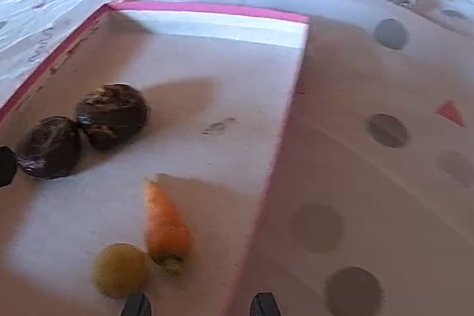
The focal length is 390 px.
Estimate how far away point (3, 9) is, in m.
0.438
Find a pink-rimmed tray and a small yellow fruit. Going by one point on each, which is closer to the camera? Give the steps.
Pink-rimmed tray: pixel (4, 288), depth ≈ 19.3 cm
Small yellow fruit: pixel (122, 265), depth ≈ 17.1 cm
Comparison: 17.1 < 19.3
Closer: small yellow fruit
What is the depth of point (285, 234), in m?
0.199
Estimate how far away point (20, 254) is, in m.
0.204
